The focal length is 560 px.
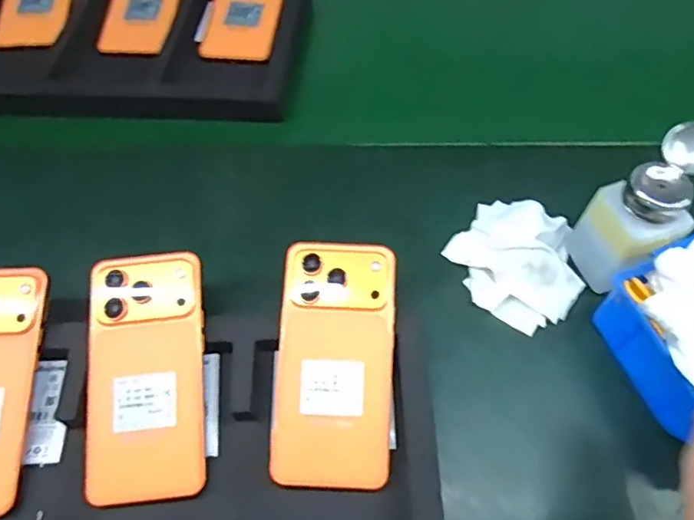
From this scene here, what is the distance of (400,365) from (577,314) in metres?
0.150

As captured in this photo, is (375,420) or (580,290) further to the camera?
(580,290)

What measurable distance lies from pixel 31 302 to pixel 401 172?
12.07 inches

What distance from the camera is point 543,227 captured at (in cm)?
44.3

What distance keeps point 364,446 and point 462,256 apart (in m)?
0.172

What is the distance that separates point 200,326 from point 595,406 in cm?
29.0

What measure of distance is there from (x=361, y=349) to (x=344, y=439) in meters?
0.060

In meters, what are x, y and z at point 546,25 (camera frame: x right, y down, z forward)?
(0.278, -0.325, 0.779)

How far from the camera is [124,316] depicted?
396mm

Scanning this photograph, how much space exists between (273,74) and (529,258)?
30.7 centimetres

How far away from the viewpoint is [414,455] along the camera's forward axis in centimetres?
36.0

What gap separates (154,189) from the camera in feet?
1.727

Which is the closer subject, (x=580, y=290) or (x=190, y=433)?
(x=190, y=433)

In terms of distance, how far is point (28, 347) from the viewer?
39.7 cm

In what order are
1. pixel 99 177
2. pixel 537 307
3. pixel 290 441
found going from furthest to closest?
pixel 99 177 → pixel 537 307 → pixel 290 441

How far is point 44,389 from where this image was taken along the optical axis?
1.340ft

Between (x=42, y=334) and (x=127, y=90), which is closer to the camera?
(x=42, y=334)

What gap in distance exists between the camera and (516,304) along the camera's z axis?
43.1 centimetres

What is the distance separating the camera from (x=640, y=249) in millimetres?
378

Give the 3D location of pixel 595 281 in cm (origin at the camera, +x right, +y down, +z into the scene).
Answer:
(19.3, 1.7, 43.6)

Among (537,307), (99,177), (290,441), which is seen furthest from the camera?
(99,177)

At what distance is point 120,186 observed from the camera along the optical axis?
535 mm

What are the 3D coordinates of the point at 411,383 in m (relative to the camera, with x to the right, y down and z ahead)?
(0.044, 0.085, 0.384)
